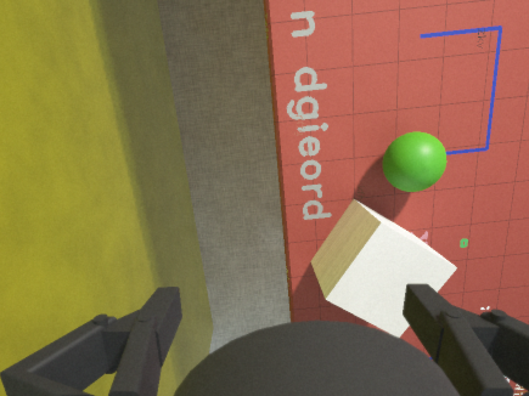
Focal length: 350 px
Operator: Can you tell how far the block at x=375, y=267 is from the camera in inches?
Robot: Roughly 8.5 in.
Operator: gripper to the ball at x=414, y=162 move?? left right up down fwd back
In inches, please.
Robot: 3.2 in right, 1.7 in up, 3.6 in forward.
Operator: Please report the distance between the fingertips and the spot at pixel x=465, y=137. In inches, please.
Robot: Roughly 7.7 in.
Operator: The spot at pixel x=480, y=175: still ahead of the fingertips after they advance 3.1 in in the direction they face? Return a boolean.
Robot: True
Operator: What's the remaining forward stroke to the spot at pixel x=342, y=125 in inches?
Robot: Roughly 5.1 in.
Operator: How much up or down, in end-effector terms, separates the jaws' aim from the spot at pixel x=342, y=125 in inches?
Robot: 2.5 in up.
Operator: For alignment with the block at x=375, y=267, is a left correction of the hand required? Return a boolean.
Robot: False
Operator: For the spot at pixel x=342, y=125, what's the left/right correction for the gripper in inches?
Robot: 1.7 in right.
